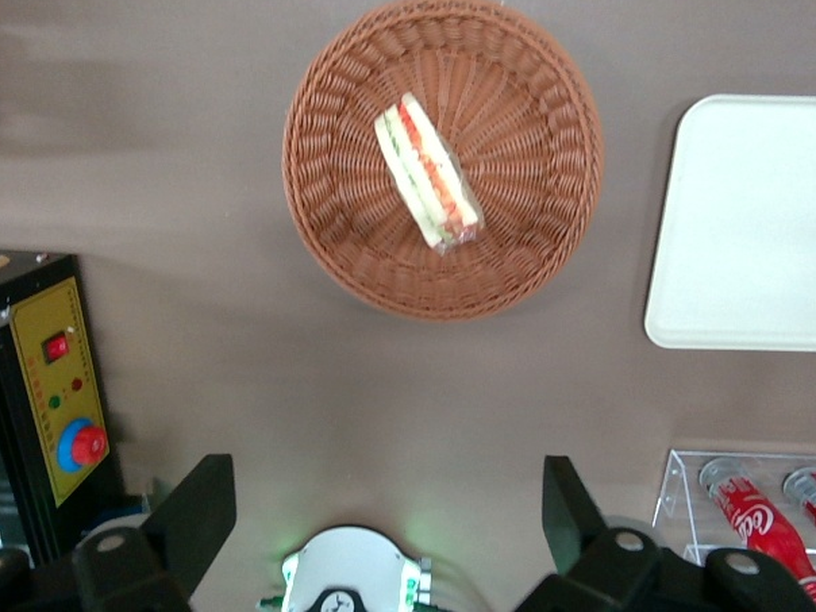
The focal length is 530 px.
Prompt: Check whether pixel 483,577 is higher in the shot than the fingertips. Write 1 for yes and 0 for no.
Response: 0.

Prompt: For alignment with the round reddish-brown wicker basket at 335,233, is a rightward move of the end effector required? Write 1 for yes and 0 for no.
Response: 0

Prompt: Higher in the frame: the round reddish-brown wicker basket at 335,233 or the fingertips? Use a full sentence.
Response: In the frame, the round reddish-brown wicker basket at 335,233 appears higher than the fingertips.

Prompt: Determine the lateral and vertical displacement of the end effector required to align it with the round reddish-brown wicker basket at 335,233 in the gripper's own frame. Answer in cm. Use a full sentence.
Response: The alignment correction needed for the round reddish-brown wicker basket at 335,233 in the gripper's frame is 8.2 cm to the left and 5.3 cm up.

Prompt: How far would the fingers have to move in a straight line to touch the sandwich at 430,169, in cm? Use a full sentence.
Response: The distance from the fingertips to the sandwich at 430,169 is 32.1 cm.

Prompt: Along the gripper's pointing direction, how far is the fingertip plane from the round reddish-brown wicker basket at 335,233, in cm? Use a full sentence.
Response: The approach-axis offset between the TCP and the round reddish-brown wicker basket at 335,233 is 37.8 cm.

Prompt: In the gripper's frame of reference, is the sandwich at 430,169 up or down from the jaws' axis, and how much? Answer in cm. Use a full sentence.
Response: The gripper's vertical error to the sandwich at 430,169, expressed in its own frame, is 11.0 cm up.

